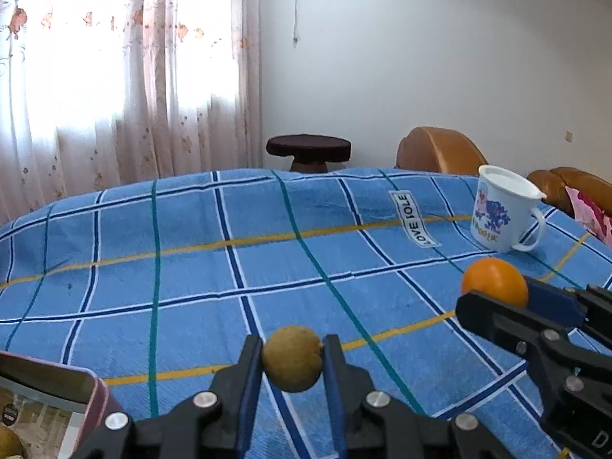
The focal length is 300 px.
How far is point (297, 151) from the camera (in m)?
1.87
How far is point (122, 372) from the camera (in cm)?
17.2
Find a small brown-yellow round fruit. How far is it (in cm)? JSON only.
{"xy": [292, 358], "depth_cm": 10.4}
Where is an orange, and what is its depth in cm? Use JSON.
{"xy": [493, 280], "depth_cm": 11.0}
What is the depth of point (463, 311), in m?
0.11
